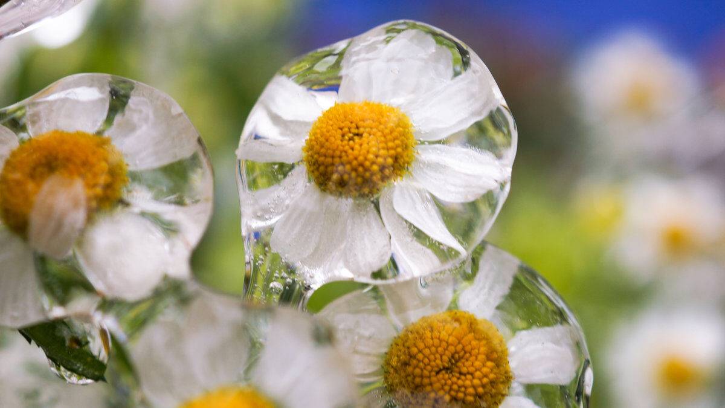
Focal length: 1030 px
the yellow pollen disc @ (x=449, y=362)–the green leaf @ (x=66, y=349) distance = 1in.
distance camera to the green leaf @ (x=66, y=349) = 3in.
